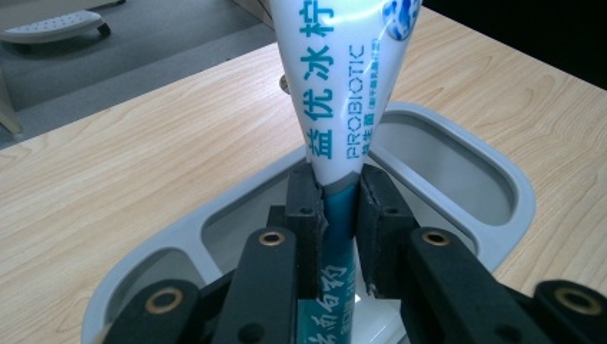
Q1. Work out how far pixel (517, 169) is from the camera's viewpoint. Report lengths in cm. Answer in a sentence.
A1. The camera is separated from pixel (517, 169) by 11.9 cm.

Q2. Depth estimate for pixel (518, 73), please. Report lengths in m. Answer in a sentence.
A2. Along the camera's viewing axis, pixel (518, 73) is 0.347 m out.

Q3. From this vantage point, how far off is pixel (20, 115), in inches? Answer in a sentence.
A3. Relative to the camera, pixel (20, 115) sits at a depth of 47.5 in.

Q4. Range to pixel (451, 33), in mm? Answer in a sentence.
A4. The distance between the lens and pixel (451, 33) is 399 mm.

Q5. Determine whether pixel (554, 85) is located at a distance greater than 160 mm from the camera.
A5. Yes

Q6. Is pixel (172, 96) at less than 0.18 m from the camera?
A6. No

